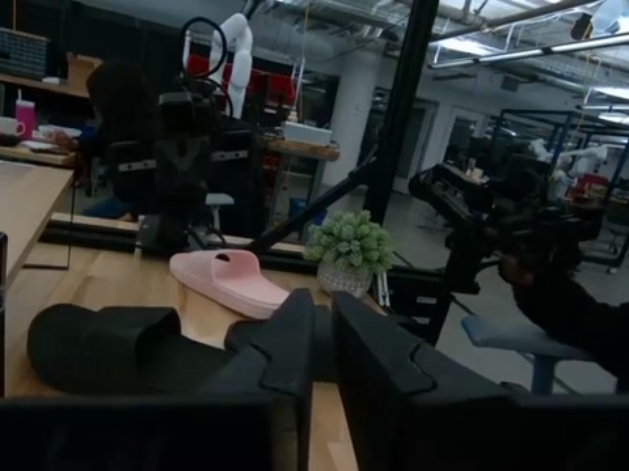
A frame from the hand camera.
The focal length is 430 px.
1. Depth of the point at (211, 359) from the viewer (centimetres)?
42
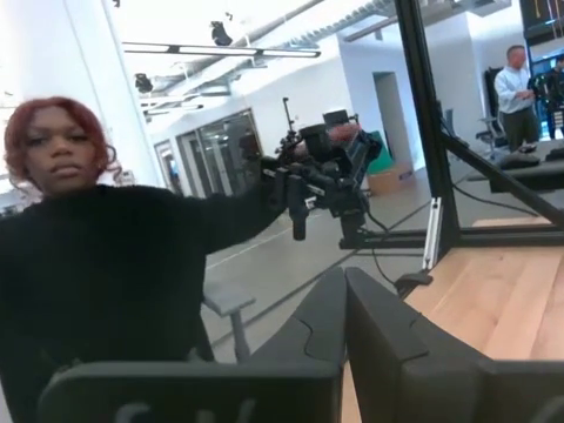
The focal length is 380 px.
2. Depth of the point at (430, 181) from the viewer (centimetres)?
74
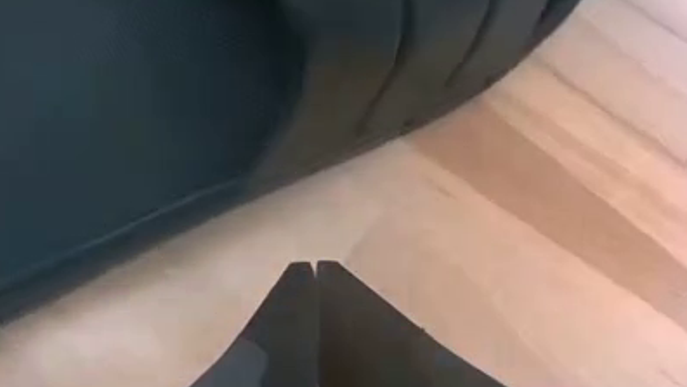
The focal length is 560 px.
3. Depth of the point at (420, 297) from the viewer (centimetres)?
16
